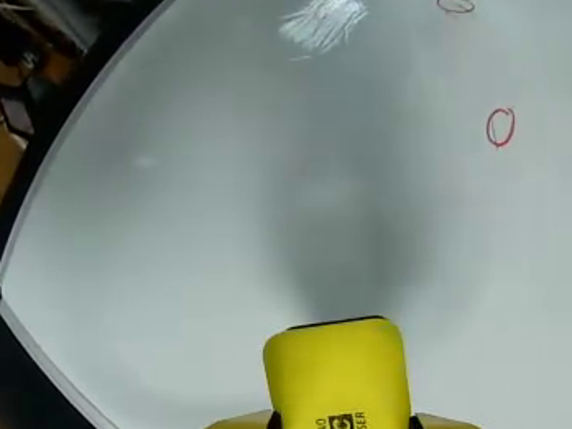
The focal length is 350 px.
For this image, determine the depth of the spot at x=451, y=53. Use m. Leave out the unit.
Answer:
0.222
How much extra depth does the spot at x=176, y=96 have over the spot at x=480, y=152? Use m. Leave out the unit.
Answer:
0.045
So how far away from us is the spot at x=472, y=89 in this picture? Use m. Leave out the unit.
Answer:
0.214
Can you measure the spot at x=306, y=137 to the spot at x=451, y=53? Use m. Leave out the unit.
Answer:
0.130
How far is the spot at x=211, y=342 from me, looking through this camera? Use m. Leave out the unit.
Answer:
0.209
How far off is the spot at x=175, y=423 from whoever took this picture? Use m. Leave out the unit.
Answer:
0.203
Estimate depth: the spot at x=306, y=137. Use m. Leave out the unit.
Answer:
0.225
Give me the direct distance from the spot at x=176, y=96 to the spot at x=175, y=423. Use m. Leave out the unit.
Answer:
0.237
